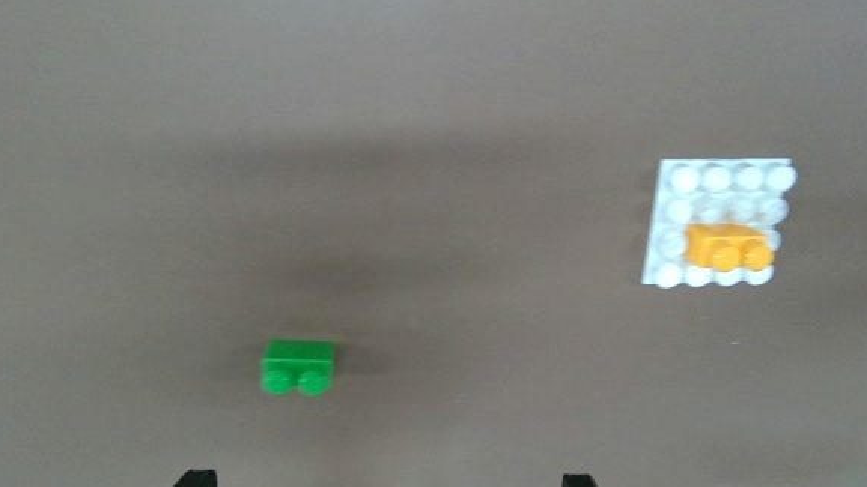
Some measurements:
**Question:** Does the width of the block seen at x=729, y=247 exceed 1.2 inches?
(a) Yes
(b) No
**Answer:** (a)

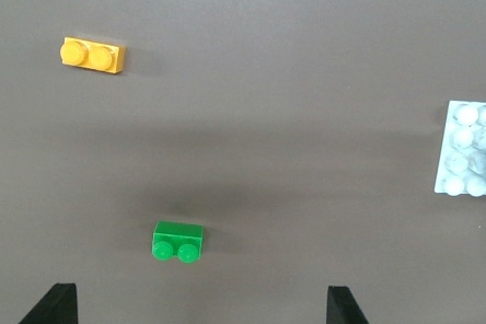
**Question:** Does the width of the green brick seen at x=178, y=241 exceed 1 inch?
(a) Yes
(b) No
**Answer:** (a)

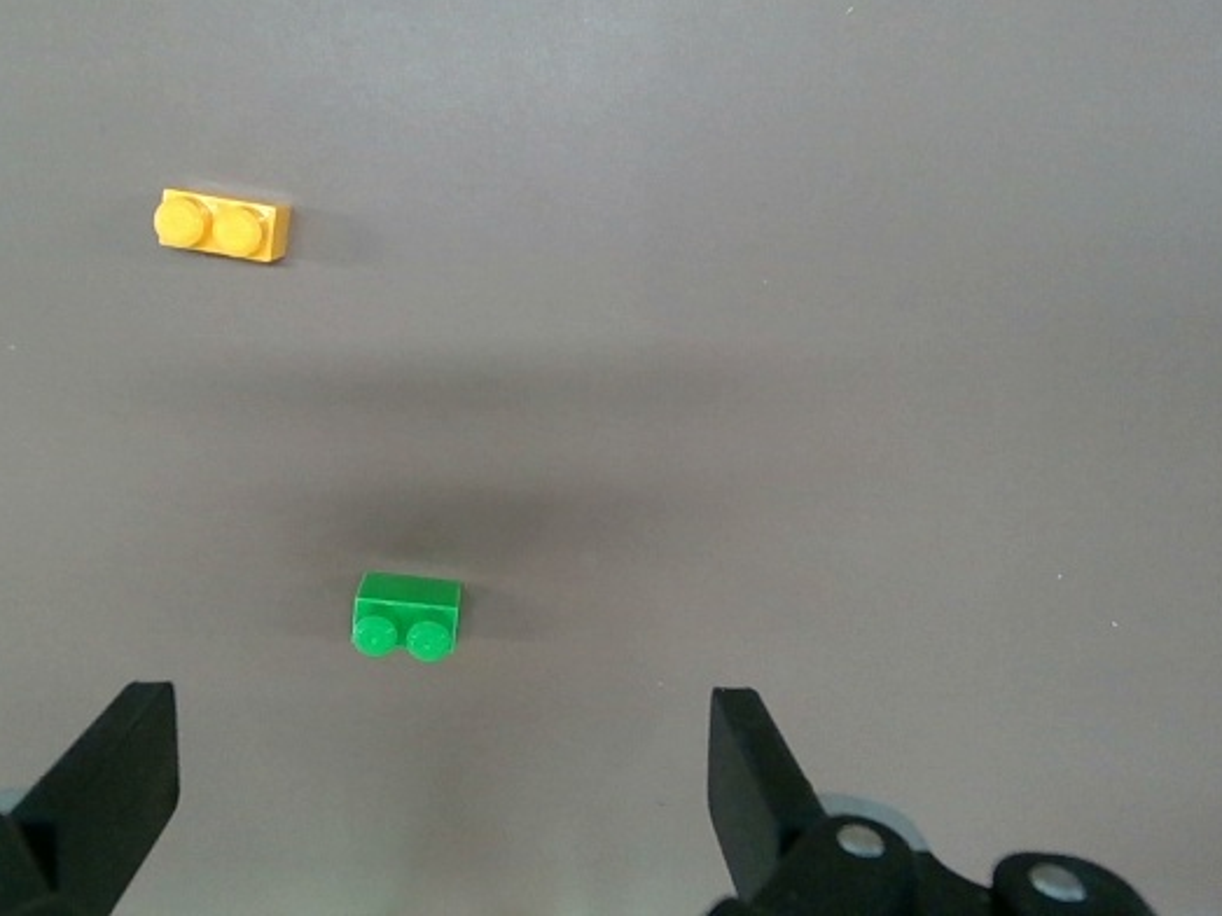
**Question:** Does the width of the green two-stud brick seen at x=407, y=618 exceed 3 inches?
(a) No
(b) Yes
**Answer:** (a)

